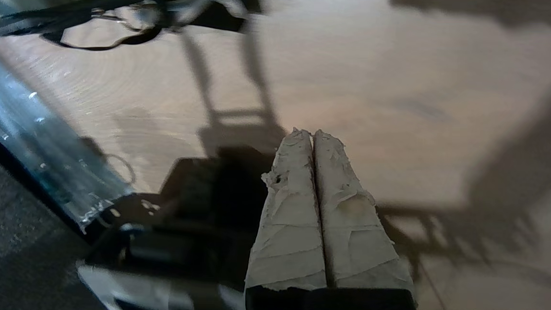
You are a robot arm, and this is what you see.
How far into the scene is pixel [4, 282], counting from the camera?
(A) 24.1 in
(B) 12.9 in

A

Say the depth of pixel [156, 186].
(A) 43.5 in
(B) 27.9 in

B

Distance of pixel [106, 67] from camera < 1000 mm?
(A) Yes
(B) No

A

